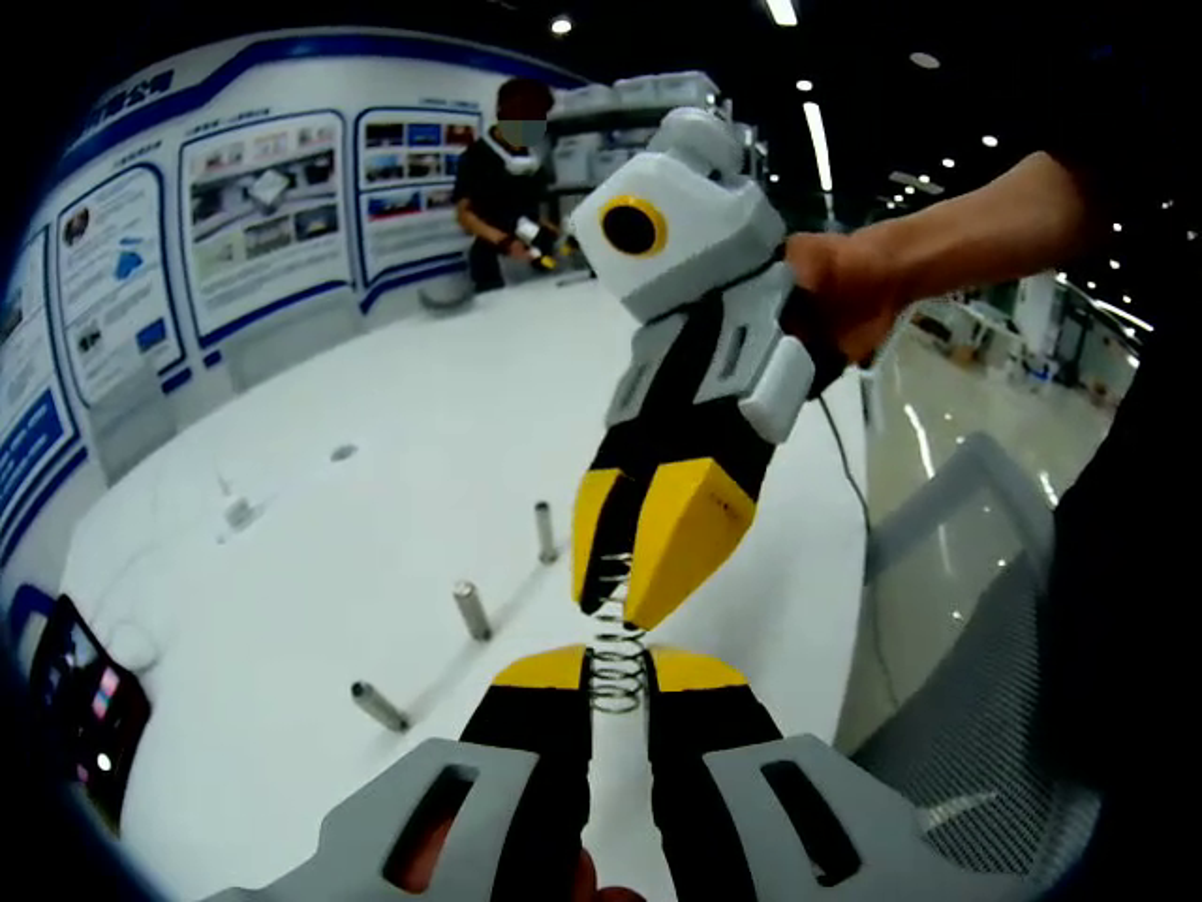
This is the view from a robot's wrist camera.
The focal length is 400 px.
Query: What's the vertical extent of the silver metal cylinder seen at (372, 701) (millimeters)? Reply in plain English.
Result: Its top is 57 mm up.
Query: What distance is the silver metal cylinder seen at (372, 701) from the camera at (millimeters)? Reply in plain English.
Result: It's 162 mm away.
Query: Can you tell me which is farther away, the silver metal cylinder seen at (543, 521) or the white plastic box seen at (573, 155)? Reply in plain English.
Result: I think the white plastic box.
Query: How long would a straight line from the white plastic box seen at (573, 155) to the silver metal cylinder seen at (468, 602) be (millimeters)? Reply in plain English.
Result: Estimated: 2888 mm.
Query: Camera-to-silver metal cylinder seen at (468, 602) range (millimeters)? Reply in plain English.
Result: Close to 230 mm.
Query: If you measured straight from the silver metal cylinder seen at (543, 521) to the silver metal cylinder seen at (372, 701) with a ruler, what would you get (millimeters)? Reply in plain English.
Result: approx 177 mm
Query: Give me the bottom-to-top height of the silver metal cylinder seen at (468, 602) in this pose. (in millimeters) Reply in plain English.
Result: Its top is 55 mm up.
